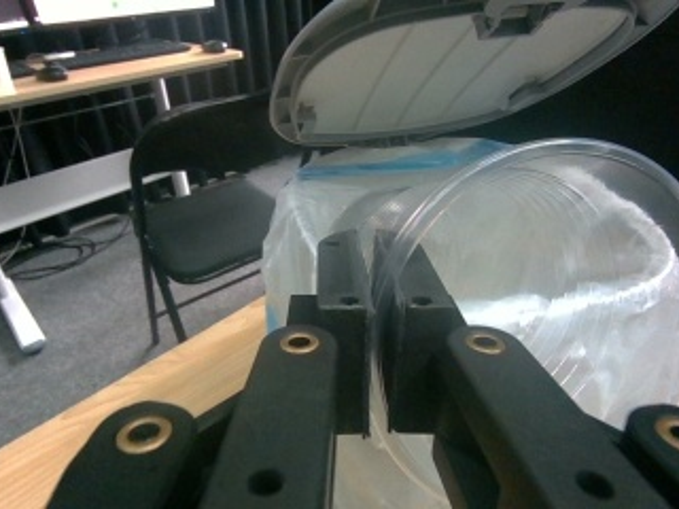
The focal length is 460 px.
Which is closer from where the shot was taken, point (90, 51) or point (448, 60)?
point (448, 60)

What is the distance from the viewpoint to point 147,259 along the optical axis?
103.3 centimetres

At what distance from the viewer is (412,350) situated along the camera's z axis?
0.082 m

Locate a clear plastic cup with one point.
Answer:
(552, 276)

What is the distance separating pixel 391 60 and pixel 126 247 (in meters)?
1.883

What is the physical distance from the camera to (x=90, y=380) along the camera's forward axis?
1.274 m

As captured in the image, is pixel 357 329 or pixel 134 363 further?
pixel 134 363

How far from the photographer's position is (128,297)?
62.75 inches

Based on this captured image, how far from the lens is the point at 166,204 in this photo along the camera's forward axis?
1.204m

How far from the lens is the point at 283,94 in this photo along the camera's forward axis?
0.776ft

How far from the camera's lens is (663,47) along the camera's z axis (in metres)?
1.046

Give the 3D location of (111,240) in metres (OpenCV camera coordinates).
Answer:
(-0.969, -0.059, 1.916)

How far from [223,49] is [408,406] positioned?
1.656 meters

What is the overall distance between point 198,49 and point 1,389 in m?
1.220

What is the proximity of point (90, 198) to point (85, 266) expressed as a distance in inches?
11.07

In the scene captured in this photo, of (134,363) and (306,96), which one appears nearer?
(306,96)

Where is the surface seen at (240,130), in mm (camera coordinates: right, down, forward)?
(-198, -248, 913)

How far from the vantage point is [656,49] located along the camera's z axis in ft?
3.465
